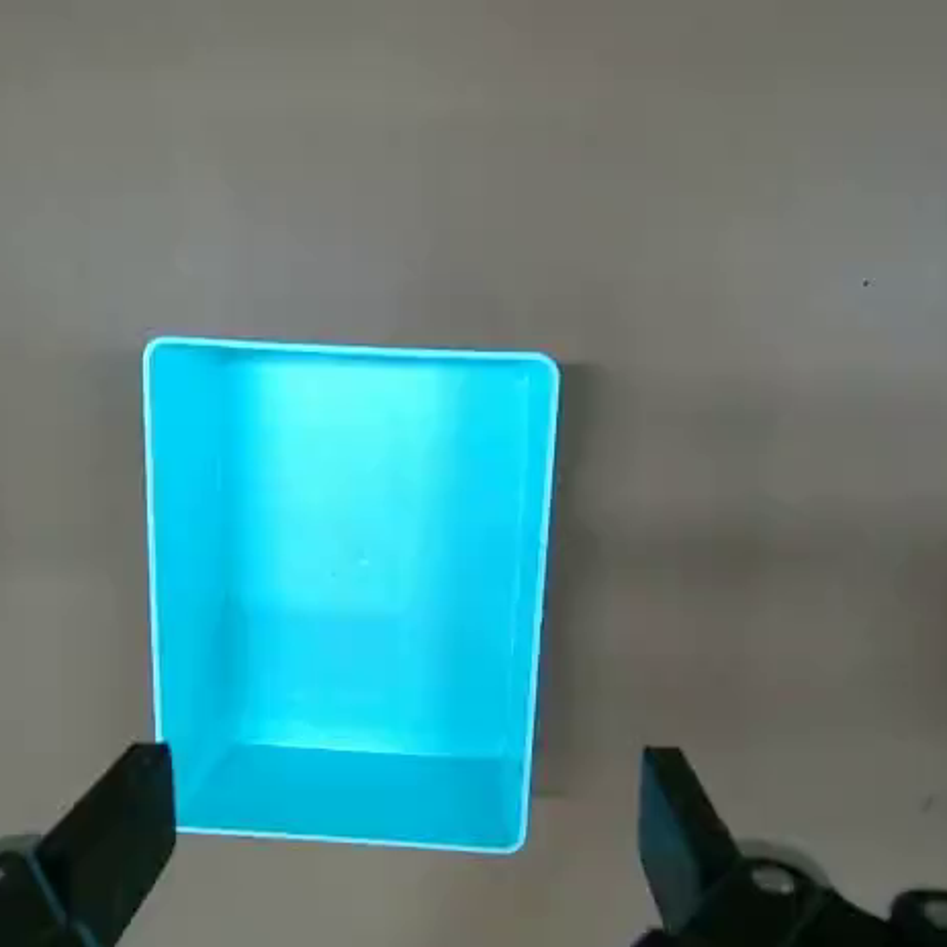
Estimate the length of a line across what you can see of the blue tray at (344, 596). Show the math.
Actual size ~ 33.4 cm
Edge pixels: (332, 841), (353, 348)
Size in the image = sqrt((353 - 332)**2 + (841 - 348)**2) = 493 px
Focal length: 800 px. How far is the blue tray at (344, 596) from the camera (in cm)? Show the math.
Depth = focal length * actual size / size in the image = 800 * 33.4 / 493 = 54.2 cm
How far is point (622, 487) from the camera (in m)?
0.56
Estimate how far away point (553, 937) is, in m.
0.64
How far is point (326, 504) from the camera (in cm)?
57.6
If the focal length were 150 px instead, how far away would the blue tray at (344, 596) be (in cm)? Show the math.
Depth = focal length * actual size / size in the image = 150 * 33.4 / 493 = 10.2 cm
